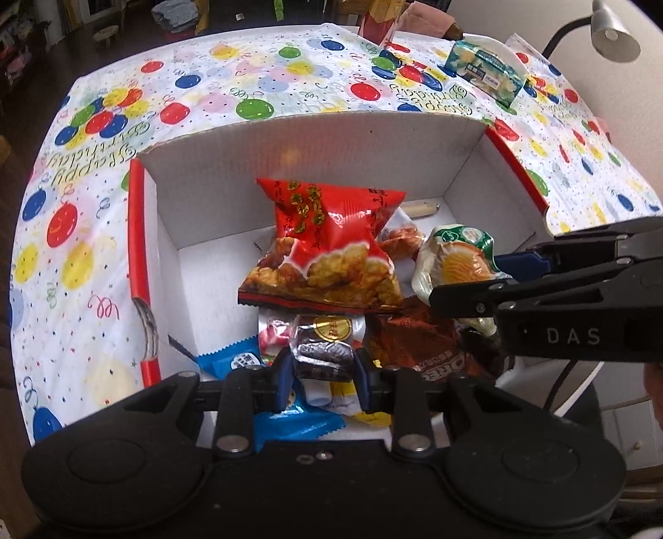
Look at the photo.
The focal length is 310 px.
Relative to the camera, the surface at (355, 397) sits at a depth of 182 mm.
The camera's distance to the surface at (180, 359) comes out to 154 mm.
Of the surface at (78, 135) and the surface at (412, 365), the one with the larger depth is the surface at (78, 135).
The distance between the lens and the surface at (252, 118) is 321 mm.
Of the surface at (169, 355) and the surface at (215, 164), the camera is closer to the surface at (169, 355).
